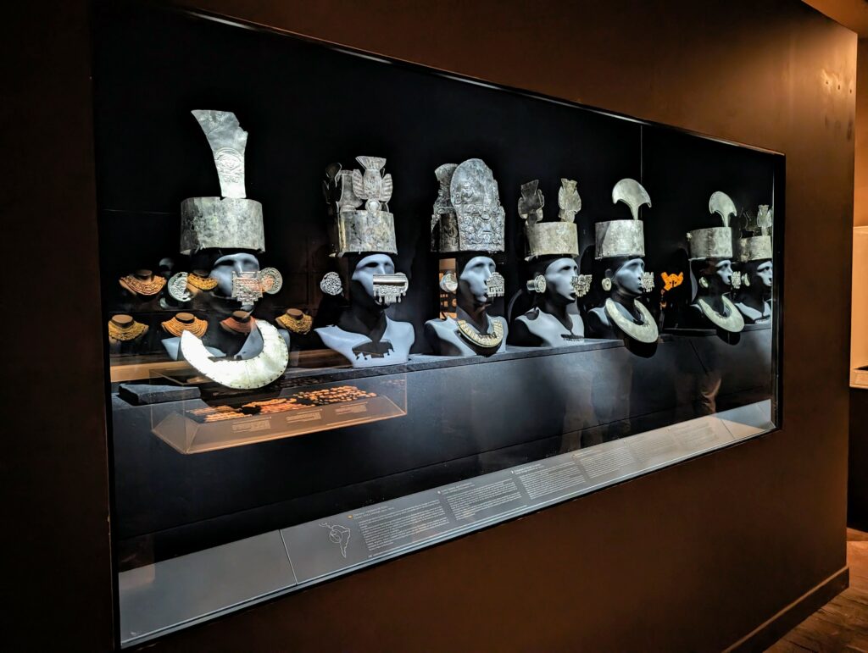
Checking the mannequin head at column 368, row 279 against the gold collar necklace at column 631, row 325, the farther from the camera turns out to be the gold collar necklace.
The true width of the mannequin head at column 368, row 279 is 0.17 m.
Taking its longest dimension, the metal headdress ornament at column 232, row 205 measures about 0.37 m.
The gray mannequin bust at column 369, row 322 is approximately 0.35 m in width.
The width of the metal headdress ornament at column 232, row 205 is 0.22 m.
